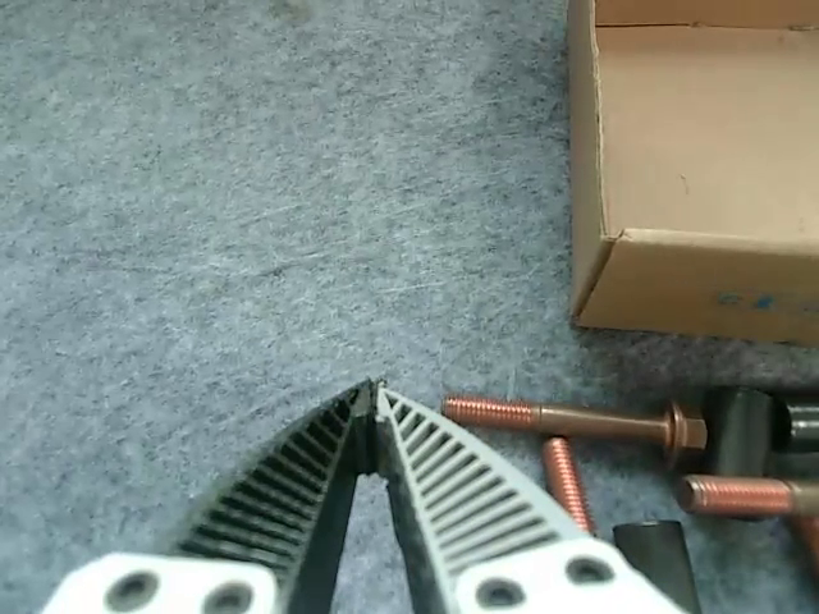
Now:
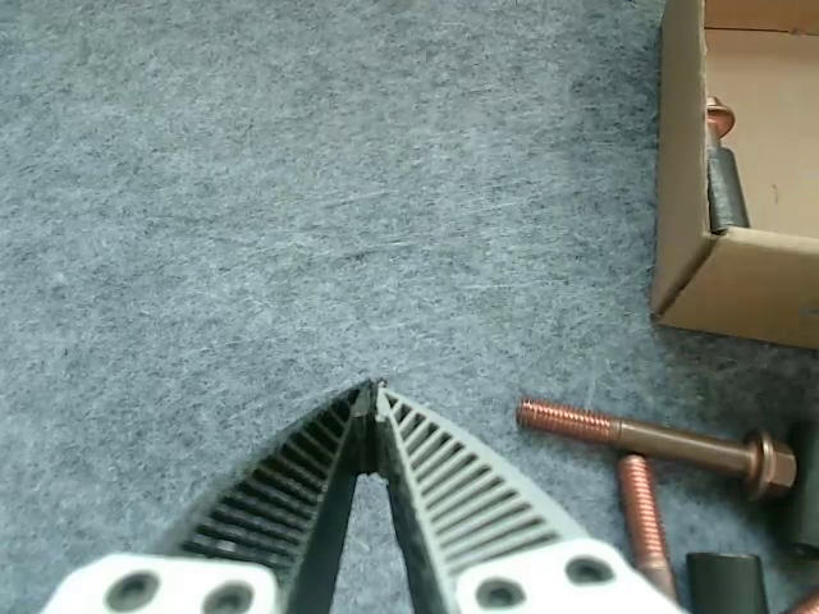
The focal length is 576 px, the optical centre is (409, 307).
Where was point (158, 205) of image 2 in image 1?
[67, 241]
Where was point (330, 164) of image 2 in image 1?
[241, 182]
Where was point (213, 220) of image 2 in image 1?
[125, 251]
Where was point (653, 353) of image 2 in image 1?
[568, 336]
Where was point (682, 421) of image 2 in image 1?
[601, 399]
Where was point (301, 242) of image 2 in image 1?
[216, 263]
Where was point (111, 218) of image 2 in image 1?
[21, 259]
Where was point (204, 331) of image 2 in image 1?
[123, 365]
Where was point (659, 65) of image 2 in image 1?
[556, 55]
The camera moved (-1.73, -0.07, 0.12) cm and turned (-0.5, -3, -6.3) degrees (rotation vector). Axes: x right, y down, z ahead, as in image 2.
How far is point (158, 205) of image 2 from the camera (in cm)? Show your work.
Match in image 1: (67, 241)
Lens distortion: small
Without the rotation = (67, 241) rotated by (0.5, 3, 6.3) degrees = (115, 203)
Parallax in x = 115 − 158 = -43 px
Pixels from centre = 115 − 409 = -294 px
Depth = (focal length × move right − pixels from centre × move ahead) / parallax = (576 × (-1.73) − (-294) × 0.12) / (-43) = (-996.48 − (-35.28)) / (-43) = -961.2 / (-43) = 22.4 cm
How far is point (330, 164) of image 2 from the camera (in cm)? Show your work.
Match in image 1: (241, 182)
Lens distortion: small
Without the rotation = (241, 182) rotated by (0.5, 3, 6.3) degrees = (288, 163)
Parallax in x = 288 − 330 = -42 px
Pixels from centre = 288 − 409 = -121 px
Depth = (focal length × move right − pixels from centre × move ahead) / parallax = (576 × (-1.73) − (-121) × 0.12) / (-42) = (-996.48 − (-14.52)) / (-42) = -981.96 / (-42) = 23.4 cm
